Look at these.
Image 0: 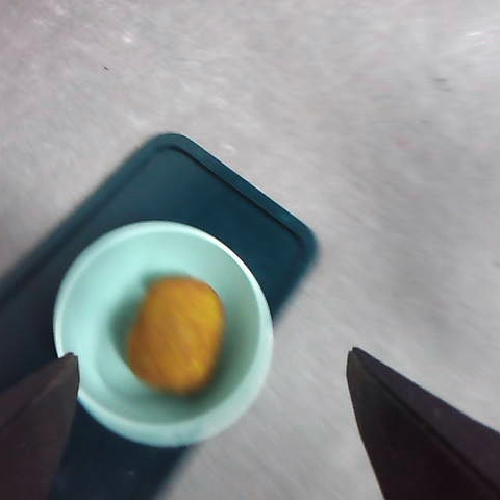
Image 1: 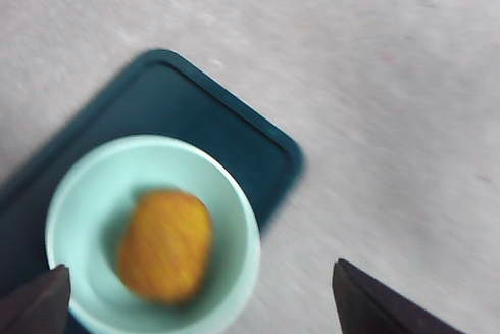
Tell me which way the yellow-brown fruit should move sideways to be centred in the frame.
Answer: Right
